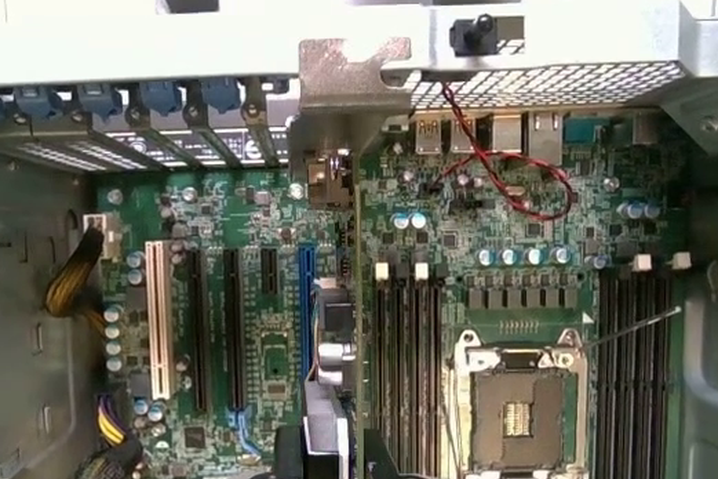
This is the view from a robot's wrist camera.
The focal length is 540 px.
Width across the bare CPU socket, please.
approx. 1.9 inches

